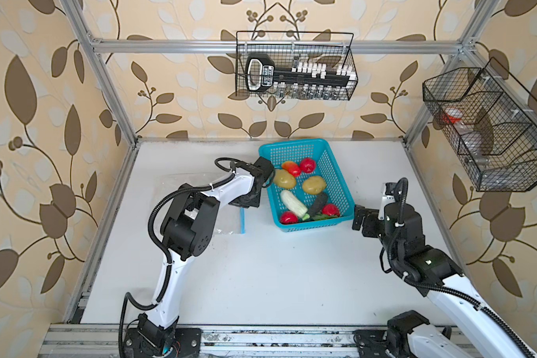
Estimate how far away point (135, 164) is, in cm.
115.8
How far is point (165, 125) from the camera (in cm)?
120.4
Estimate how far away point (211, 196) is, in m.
0.600
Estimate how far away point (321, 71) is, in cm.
83.6
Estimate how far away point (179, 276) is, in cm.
60.4
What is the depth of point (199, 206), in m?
0.615
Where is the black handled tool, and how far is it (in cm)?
(261, 73), 84.7 cm
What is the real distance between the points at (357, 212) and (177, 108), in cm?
77.7
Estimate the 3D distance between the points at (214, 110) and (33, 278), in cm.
77.0
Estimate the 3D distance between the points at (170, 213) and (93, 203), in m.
0.521
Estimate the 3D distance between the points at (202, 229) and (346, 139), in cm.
88.4
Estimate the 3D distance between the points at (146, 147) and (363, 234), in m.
0.921
